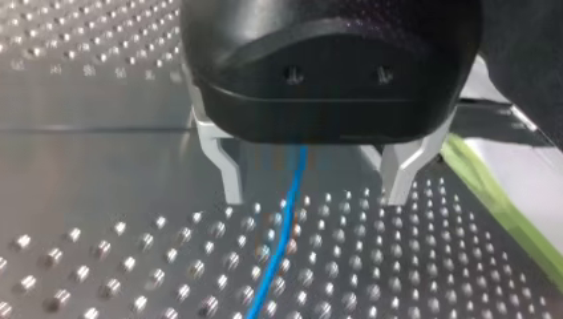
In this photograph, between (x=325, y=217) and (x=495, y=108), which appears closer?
(x=325, y=217)

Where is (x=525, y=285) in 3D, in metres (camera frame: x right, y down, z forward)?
(0.185, 0.087, 0.312)

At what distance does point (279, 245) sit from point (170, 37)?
20.8cm

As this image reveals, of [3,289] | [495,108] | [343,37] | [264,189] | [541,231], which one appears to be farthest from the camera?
[495,108]

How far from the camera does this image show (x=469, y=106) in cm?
55.9

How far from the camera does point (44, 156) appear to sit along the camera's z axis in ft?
0.684

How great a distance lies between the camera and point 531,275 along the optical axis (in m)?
0.325

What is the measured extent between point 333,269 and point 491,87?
22.65 inches

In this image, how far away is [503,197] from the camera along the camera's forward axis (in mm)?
396

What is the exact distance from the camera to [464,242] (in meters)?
0.316

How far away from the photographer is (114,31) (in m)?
0.310

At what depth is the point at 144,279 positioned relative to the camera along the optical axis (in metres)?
0.186

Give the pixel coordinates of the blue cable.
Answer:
(286,225)

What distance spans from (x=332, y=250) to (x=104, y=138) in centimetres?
15.1

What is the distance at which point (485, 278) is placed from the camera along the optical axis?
296 mm

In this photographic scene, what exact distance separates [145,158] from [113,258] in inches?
2.71

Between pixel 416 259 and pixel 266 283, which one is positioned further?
pixel 416 259

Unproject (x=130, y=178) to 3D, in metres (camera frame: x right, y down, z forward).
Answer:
(-0.085, 0.004, 0.222)
